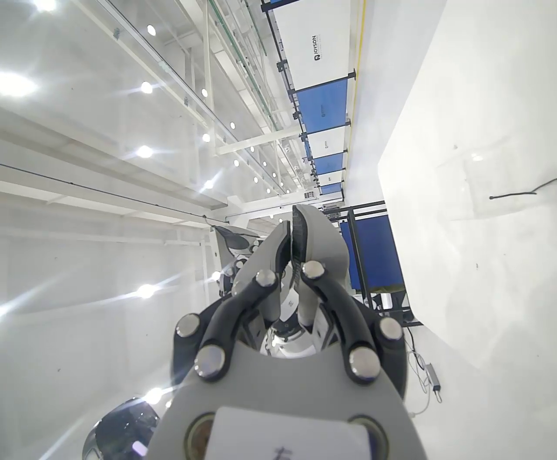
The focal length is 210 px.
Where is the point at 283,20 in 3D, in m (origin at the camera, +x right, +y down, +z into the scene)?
(-0.068, -2.575, 2.473)

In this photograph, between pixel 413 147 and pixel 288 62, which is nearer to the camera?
pixel 413 147

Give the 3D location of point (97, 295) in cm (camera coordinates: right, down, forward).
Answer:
(-303.1, 112.9, 306.0)

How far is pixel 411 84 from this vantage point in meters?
1.816

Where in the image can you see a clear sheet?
(456, 182)

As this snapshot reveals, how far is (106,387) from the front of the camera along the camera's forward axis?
9.670 ft

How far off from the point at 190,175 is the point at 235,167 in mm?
1709

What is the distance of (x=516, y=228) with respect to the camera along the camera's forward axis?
0.252 meters

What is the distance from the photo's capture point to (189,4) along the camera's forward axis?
4096 mm

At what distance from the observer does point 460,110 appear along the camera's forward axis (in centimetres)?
31.3

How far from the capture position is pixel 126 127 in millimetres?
3812

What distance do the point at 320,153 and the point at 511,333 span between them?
19.472 feet

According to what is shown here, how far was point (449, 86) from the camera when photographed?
32.3 centimetres

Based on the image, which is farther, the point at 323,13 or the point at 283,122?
the point at 283,122

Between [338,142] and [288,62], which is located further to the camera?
[338,142]

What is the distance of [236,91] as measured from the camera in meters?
6.011

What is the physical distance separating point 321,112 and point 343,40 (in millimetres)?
1514

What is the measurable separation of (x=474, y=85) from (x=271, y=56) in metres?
6.644
